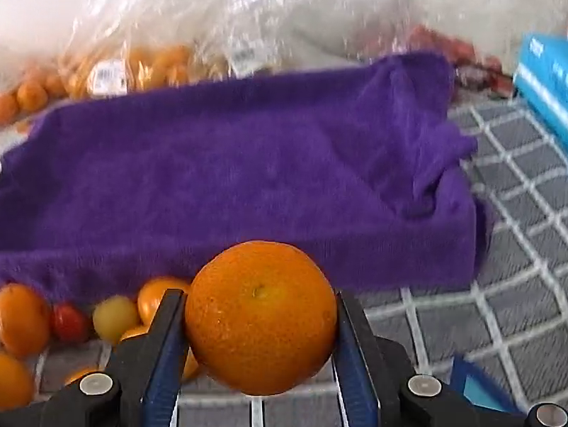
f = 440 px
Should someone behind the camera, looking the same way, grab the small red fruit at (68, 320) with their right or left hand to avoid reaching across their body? Left.
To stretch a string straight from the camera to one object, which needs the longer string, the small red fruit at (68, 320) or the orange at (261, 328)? The small red fruit.
